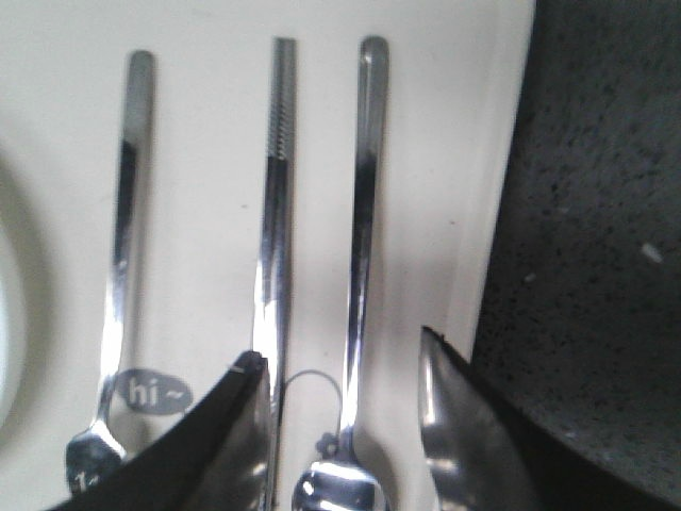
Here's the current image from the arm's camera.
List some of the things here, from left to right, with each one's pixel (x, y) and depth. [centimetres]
1. silver metal spoon: [93, 455]; 18.9 cm
2. silver metal spoon: [339, 482]; 18.2 cm
3. white tray: [457, 66]; 17.2 cm

